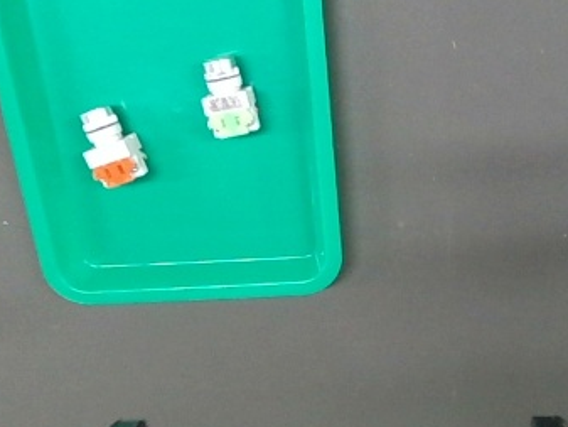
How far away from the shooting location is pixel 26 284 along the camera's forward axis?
647mm

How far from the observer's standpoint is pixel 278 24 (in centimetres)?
53.3

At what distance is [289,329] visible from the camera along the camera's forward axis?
62.6cm

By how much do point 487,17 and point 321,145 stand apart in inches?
6.66

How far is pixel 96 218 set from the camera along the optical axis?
2.014 feet

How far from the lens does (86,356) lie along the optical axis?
666mm

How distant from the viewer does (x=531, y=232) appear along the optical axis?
559 mm

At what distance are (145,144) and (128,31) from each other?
0.308ft

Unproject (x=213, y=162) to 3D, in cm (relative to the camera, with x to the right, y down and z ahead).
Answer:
(-5.9, -4.4, 58.1)

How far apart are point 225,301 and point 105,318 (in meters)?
0.116

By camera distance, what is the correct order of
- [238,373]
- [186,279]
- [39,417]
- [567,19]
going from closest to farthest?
1. [567,19]
2. [186,279]
3. [238,373]
4. [39,417]

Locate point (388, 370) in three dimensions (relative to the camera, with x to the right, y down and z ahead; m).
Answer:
(0.102, 0.152, 0.627)

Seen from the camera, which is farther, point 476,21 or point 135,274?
point 135,274

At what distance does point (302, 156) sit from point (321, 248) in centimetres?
8.2

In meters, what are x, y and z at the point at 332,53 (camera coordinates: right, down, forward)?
(0.041, -0.131, 0.534)

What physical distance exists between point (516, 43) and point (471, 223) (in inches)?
6.28

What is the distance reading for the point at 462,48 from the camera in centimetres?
51.6

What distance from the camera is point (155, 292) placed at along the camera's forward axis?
0.600 m

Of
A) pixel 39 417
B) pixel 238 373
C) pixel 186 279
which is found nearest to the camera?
pixel 186 279

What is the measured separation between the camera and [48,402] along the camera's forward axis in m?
0.691

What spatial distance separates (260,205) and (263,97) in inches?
3.76

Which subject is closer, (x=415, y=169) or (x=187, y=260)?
(x=415, y=169)

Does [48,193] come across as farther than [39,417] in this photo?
No
